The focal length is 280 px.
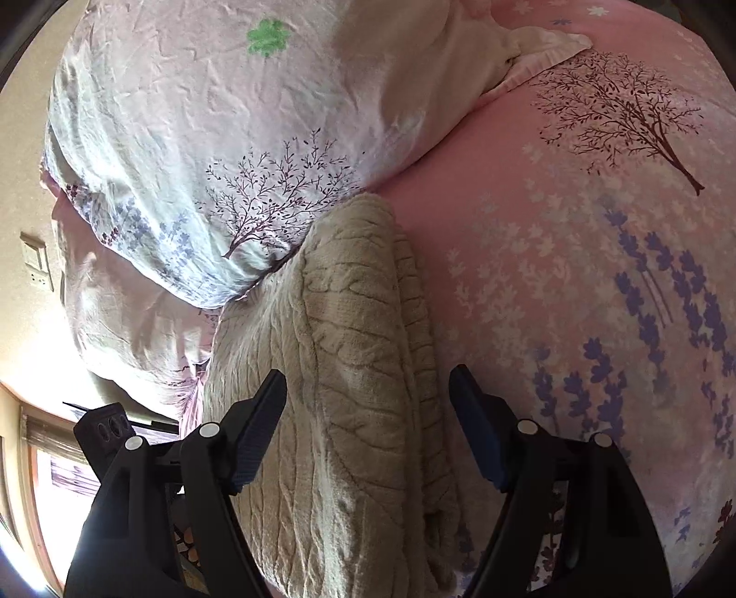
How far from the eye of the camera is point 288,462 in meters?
0.115

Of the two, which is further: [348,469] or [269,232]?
[269,232]

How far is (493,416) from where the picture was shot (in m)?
0.079

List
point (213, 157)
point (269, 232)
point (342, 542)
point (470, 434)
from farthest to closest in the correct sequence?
point (269, 232), point (213, 157), point (470, 434), point (342, 542)

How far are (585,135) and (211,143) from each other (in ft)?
0.698

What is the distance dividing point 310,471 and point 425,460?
0.049m

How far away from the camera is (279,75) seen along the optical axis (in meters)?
0.109

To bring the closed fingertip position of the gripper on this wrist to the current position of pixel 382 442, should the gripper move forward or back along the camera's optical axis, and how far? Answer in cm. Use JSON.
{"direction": "back", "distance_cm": 4.5}

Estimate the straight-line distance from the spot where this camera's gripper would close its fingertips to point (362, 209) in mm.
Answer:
81

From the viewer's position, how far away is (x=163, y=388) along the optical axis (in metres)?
0.417

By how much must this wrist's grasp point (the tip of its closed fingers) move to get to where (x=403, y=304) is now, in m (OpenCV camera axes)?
(0.017, -0.034, 0.011)

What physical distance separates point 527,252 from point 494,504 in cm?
11.1

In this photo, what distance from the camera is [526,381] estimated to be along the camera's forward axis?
0.320 feet

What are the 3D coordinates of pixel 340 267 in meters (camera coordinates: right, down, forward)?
(-0.012, -0.014, 0.121)

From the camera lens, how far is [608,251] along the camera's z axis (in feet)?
0.268

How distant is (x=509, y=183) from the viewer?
0.124 meters

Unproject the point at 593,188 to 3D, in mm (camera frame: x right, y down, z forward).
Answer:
(101, -49, 89)

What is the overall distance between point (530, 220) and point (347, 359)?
10.2 cm

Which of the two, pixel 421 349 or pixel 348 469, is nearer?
pixel 348 469

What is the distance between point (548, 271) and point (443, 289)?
54mm

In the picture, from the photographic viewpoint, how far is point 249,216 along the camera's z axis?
194mm

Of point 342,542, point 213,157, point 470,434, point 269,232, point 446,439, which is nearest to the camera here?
point 342,542

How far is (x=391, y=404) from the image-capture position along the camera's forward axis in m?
0.090

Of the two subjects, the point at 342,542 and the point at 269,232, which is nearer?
the point at 342,542

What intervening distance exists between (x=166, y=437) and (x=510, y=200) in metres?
1.251

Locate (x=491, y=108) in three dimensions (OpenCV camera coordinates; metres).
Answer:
(0.081, -0.124, 0.142)

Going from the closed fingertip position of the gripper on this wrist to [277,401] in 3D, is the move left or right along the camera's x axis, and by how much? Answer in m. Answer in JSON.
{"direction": "left", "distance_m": 0.037}
